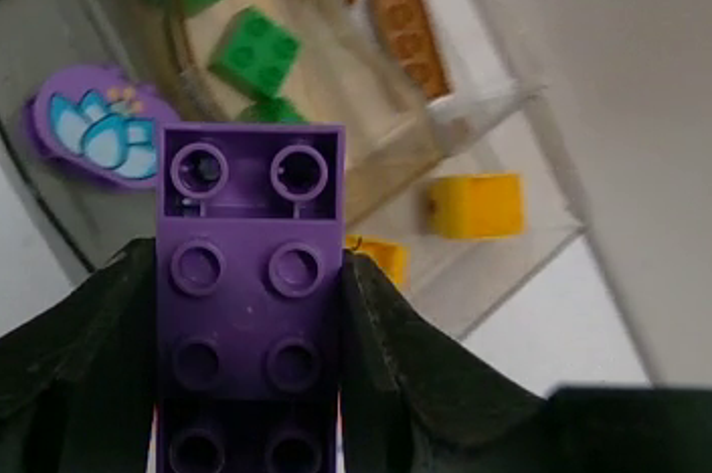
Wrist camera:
If a robot misplaced the green lego at (255, 53) onto the brown lego at (399, 13)'s location, which direction in the image fixes it, right or left?
left

To widen the gap between the green lego at (255, 53) and the brown lego at (399, 13) by moving only the green lego at (255, 53), should it be shoved right or left in the image?
left

